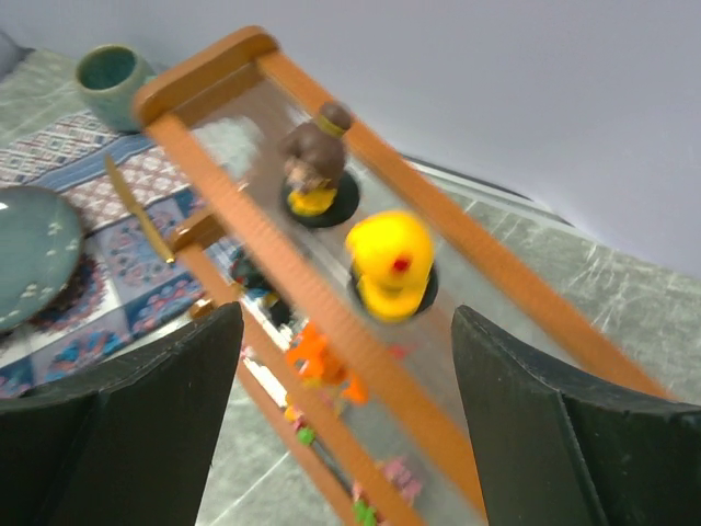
Tell me the distance from the camera to the spot at pixel (98, 174). I need it in cm. Roughly is fine.
=> 61 cm
Estimate depth: the spot at pixel (412, 38). I need it in cm. Roughly is fine.
=> 44 cm
Not the pixel distance, the real one: how far is the spot at pixel (485, 87) from the spot at pixel (412, 38)? I need it in cm. Roughly is fine.
=> 9 cm
Estimate the camera's range to the spot at pixel (164, 213). I need it in cm. Roughly is fine.
=> 59 cm
Which one is deeper in the image, the spot at pixel (259, 158) or the spot at pixel (485, 87)?
=> the spot at pixel (485, 87)
From the camera's point of view, which is nearer: the spot at pixel (60, 452) or the spot at pixel (188, 354)?
=> the spot at pixel (60, 452)
How far apart, point to point, are the spot at pixel (188, 354) and the spot at pixel (164, 213)? I need it in cm. Roughly is fine.
=> 54 cm
